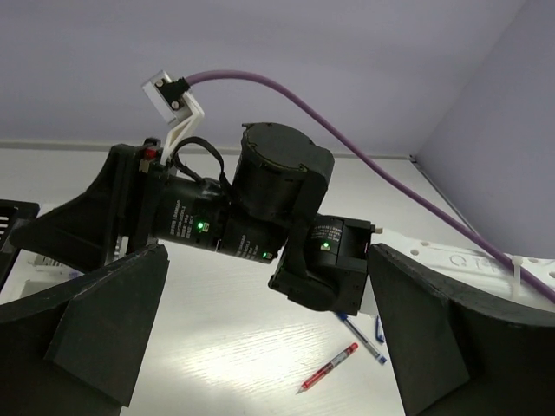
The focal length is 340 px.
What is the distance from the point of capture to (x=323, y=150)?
0.256 metres

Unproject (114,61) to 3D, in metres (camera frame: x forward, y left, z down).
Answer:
(0.583, 0.286, -0.263)

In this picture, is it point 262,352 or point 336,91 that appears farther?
point 336,91

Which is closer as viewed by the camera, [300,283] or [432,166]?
[300,283]

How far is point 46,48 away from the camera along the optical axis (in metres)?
0.534

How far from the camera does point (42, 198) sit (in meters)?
0.529

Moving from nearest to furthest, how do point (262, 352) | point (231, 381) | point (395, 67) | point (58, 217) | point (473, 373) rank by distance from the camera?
point (473, 373) → point (58, 217) → point (231, 381) → point (262, 352) → point (395, 67)

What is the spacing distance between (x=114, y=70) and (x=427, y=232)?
2.364 feet

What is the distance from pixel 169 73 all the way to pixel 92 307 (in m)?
0.631

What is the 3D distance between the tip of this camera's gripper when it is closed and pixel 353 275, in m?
0.133

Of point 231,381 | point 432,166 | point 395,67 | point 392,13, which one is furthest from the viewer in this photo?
point 432,166

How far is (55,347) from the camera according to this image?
0.255 feet

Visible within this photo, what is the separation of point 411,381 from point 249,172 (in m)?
0.165

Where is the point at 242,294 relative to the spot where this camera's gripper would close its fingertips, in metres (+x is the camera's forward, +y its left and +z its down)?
(0.371, 0.052, 0.108)

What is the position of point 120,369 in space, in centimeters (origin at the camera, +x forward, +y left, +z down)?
(10.8, 5.1, 5.0)

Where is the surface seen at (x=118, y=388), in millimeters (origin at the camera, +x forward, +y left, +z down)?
(107, 52, 56)

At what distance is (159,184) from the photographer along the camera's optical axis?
0.243 metres

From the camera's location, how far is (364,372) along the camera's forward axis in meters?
0.492

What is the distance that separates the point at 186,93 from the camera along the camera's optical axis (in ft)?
0.845

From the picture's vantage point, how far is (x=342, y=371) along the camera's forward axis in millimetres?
482

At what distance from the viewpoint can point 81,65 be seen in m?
0.571

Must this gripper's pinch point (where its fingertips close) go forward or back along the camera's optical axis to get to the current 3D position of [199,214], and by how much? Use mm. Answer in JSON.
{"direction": "forward", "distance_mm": 114}

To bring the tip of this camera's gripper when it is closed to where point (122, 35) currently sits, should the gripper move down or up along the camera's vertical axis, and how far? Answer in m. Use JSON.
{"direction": "up", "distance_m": 0.310}

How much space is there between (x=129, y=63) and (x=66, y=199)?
0.260m

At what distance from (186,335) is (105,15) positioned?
0.503m

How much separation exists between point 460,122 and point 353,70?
1.216ft
